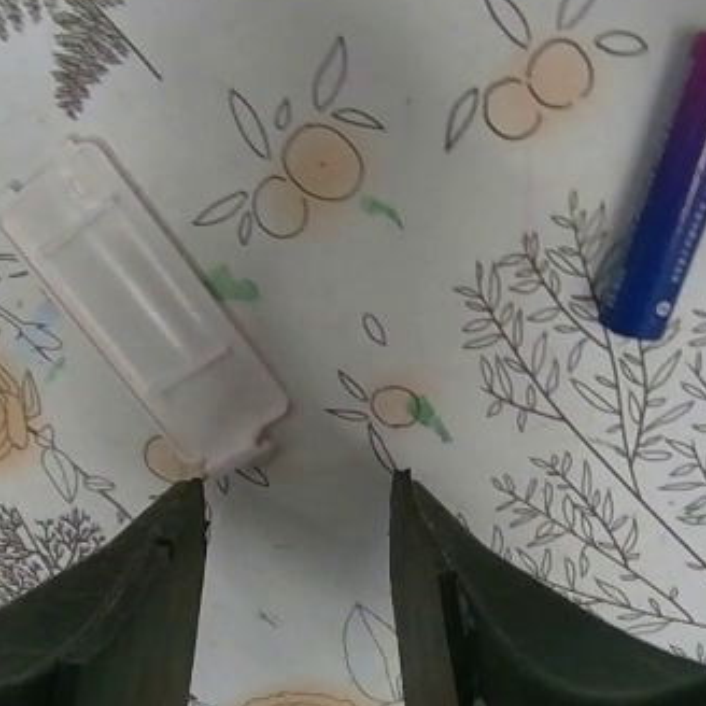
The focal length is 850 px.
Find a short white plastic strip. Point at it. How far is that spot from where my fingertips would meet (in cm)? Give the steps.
Where the fingertips would meet: pixel (296, 499), depth ~ 14.9 cm
Short white plastic strip: pixel (80, 224), depth ~ 14.0 cm
Forward = object depth - fingertip depth = 14.0 - 14.9 = -0.9 cm
Right of the fingertips ~ -3.6 cm
Down from the fingertips ~ -4.7 cm
Total distance = sqrt(forward**2 + right**2 + down**2) = sqrt((-0.9)**2 + (-3.6)**2 + (-4.7)**2) = 6.0 cm
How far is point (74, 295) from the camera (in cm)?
14.6
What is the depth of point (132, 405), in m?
0.15
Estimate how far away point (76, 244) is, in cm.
14.2
